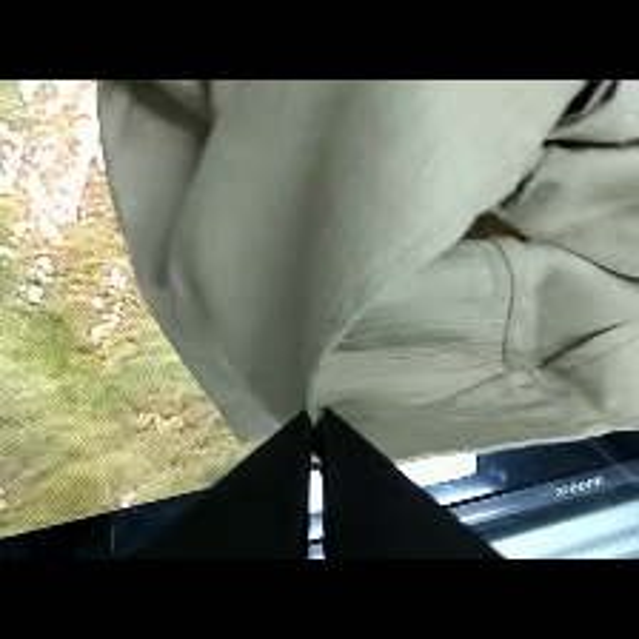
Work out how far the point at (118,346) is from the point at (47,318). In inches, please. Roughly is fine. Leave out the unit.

1

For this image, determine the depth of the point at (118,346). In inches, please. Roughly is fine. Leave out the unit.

10

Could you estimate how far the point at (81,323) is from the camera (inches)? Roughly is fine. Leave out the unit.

10

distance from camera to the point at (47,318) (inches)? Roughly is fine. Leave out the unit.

10

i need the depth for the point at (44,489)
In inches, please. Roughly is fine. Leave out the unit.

11

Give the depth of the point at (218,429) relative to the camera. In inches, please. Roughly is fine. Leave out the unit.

11

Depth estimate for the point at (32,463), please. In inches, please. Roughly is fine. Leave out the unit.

10

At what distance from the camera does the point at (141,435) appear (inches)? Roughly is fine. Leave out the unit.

11

